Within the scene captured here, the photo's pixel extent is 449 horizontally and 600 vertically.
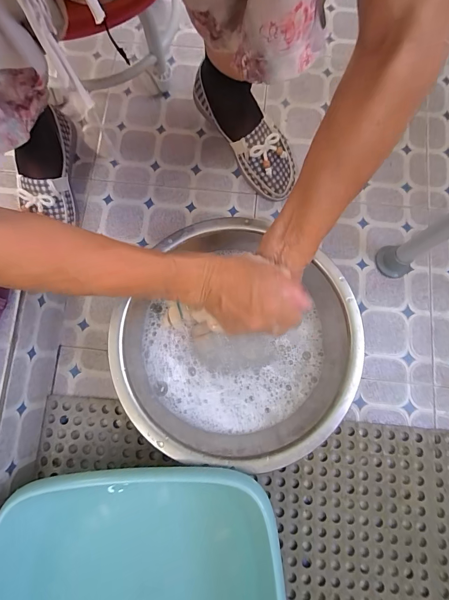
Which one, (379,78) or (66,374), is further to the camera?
(66,374)

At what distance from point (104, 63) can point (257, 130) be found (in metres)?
0.378

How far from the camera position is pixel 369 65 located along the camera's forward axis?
255mm

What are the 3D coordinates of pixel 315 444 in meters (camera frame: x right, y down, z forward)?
(0.111, 0.176, 0.378)

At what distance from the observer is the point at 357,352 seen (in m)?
0.403

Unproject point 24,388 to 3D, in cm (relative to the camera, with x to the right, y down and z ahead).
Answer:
(-27.5, 12.1, 42.7)

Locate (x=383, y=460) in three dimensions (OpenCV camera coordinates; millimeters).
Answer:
(237, 238, 461)

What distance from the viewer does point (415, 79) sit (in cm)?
24.8

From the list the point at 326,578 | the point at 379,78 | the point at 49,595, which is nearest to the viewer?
the point at 379,78

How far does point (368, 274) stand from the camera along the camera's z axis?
520 mm

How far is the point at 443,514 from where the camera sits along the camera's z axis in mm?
448

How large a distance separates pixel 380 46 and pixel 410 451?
0.502m

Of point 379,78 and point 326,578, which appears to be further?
point 326,578

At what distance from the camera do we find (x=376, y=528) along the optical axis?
0.445 meters

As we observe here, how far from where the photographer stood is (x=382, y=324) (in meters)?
0.502

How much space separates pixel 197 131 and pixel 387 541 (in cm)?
72.9

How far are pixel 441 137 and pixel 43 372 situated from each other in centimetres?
79.5

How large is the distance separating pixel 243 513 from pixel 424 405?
31.9 cm

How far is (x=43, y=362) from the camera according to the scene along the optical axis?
46.8 cm

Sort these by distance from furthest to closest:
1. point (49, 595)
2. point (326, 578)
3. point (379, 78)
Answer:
point (326, 578) > point (49, 595) > point (379, 78)

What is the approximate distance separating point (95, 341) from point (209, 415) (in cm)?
22.0

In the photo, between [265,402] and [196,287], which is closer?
[196,287]

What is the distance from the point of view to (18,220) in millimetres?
261
